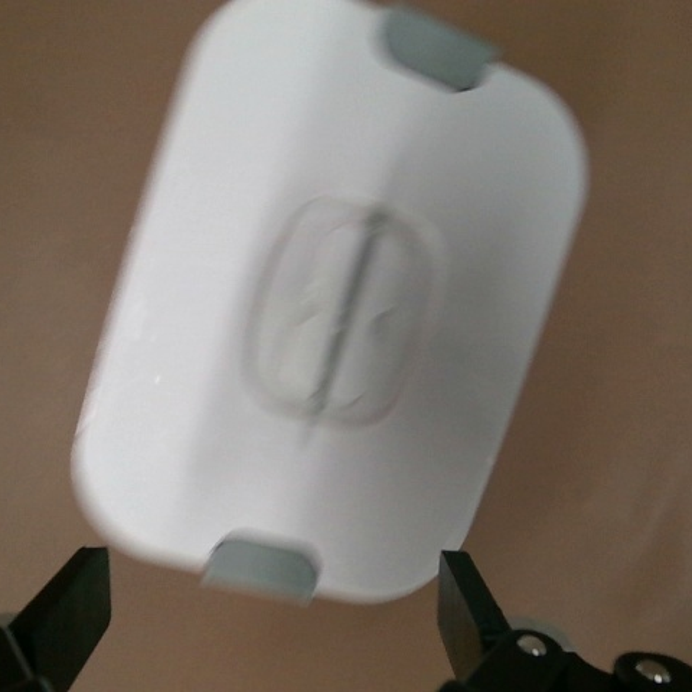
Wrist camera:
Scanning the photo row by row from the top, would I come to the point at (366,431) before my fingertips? Yes.
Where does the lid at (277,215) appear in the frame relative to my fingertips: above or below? In the frame, the lid at (277,215) is above the fingertips.
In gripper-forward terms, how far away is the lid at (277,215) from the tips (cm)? 15.4 centimeters from the fingertips.
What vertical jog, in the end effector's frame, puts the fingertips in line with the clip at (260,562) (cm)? Move 7.1 centimeters down.
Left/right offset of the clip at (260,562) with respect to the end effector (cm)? It's 1.9 centimeters to the left.
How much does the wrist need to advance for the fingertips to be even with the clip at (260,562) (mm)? 148 millimeters in the pointing direction.
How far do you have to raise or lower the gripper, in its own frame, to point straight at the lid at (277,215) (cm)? Shift 12.4 centimeters up.
